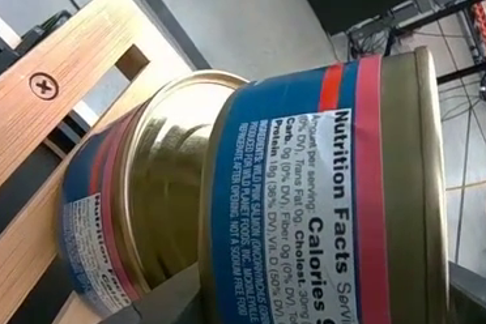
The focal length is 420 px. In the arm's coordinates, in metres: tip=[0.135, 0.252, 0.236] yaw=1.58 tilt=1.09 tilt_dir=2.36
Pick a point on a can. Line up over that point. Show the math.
Can: pixel (323, 208)
Where the gripper would land: (153, 286)
Gap right in the picture ≈ -0.029 m (measured in the arm's xy plane; from this camera angle, the point appears right of the landing spot)
Gap up in the picture ≈ 0.005 m
Picture right, in the arm's axes = (cos(yaw), sin(yaw)) = (cos(1.58), sin(1.58)) = (-0.009, 1.000)
Picture up, in the arm's axes = (-sin(yaw), cos(yaw)) = (-1.000, -0.009)
Move = gap right · picture right + gap up · picture up = -0.029 · (-0.009, 1.000) + 0.005 · (-1.000, -0.009) = (-0.005, -0.029) m
Goal = tip + move = (0.135, 0.252) + (-0.005, -0.029) = (0.130, 0.223) m
Distance to move = √((-0.005)² + (-0.029)²) = 0.029 m
Lined up before the move (within 0.02 m)? 0.029 ≥ 0.02, so no
